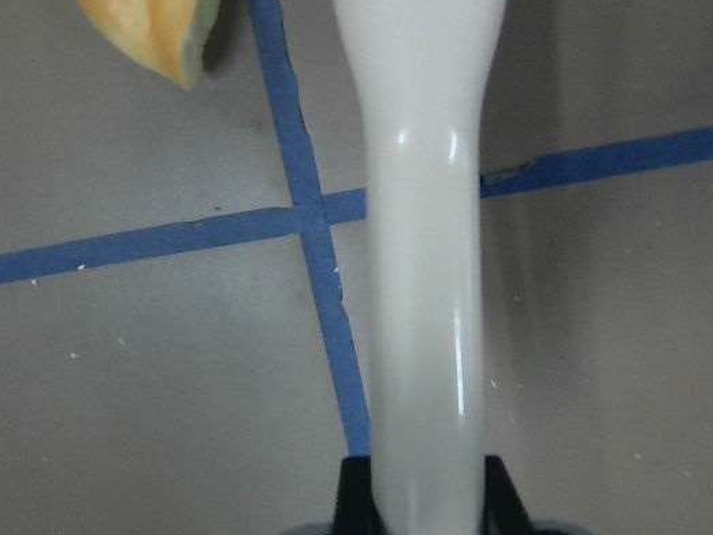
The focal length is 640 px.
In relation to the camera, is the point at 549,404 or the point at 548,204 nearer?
the point at 548,204

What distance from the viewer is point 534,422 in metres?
0.217

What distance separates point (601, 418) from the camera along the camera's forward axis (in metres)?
0.214

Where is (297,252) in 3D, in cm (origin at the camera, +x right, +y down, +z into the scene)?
(-1.9, -0.5, 20.6)

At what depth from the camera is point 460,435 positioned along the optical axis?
12.3 centimetres

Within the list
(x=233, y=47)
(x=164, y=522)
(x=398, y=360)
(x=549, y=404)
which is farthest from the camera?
(x=164, y=522)

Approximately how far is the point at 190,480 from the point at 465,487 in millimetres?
145

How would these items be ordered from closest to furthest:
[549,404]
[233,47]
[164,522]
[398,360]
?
1. [398,360]
2. [233,47]
3. [549,404]
4. [164,522]

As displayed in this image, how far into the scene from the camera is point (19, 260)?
21.7cm

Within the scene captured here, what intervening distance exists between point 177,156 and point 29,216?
56mm

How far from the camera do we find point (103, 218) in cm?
20.9

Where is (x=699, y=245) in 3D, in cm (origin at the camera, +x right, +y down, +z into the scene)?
(10.6, -0.7, 19.3)

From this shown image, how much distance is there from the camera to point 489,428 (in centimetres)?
21.9

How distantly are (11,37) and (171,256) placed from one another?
0.081 m

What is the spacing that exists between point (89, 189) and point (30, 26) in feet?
0.166

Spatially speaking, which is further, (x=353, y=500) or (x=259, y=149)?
(x=259, y=149)

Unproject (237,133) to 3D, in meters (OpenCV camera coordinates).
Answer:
(-0.036, -0.041, 0.196)

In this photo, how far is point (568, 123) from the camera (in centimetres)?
18.6

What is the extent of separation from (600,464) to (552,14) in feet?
0.491

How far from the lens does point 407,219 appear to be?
12.0 centimetres

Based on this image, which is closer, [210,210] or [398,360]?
[398,360]

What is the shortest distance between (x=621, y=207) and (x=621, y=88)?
0.116 feet

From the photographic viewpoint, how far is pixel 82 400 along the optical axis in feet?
0.758
